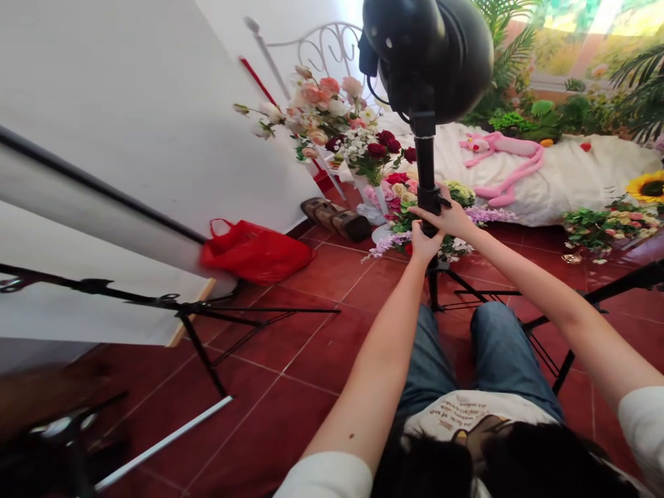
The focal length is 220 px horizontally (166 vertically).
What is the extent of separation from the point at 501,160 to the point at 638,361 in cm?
172.9

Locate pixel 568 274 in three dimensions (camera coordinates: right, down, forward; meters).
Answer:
(1.455, 0.237, 0.976)

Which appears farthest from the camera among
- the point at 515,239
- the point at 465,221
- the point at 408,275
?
the point at 515,239

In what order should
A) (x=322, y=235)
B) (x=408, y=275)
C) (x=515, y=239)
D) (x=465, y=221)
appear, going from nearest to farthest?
(x=465, y=221) → (x=408, y=275) → (x=515, y=239) → (x=322, y=235)

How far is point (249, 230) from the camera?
1.573 m

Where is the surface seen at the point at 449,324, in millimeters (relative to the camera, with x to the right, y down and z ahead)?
(593, 574, 1117)

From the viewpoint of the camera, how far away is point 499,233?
4.112 feet

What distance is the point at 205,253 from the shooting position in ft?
5.144

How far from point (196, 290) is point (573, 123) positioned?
2804 mm

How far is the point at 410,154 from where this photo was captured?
35.02 inches

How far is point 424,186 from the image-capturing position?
32.8cm

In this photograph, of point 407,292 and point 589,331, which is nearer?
point 589,331

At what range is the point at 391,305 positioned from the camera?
32.3 centimetres

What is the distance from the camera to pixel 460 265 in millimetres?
1365

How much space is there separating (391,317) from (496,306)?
464mm

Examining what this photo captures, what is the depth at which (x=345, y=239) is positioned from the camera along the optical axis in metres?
1.854

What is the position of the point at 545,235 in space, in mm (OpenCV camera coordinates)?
(1682, -163, 1346)

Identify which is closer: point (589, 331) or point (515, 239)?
point (589, 331)

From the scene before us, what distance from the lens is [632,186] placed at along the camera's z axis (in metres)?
0.654

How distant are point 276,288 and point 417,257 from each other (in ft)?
4.758

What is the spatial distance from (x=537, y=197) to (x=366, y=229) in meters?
1.193

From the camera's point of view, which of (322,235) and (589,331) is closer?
(589,331)

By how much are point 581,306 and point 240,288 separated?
1832mm
